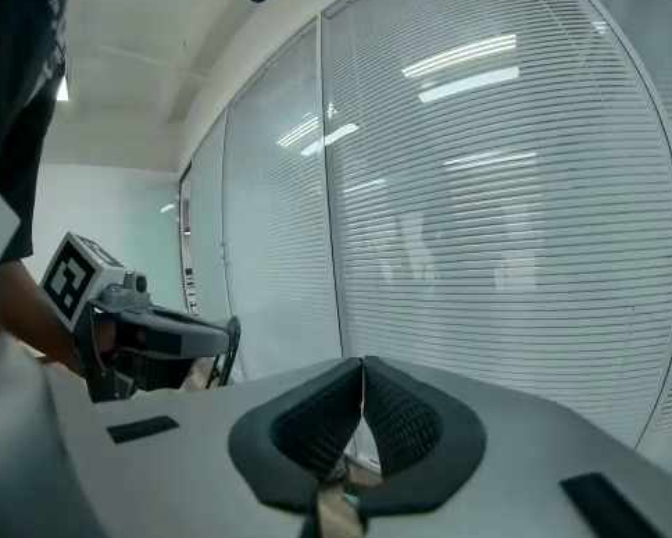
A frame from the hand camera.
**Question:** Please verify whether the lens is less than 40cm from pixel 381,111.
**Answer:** no

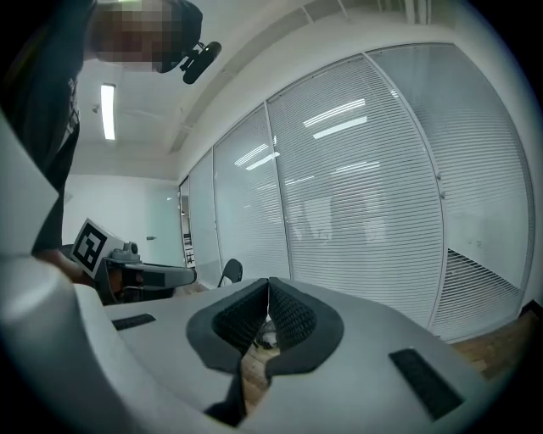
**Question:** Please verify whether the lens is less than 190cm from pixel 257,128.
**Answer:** yes

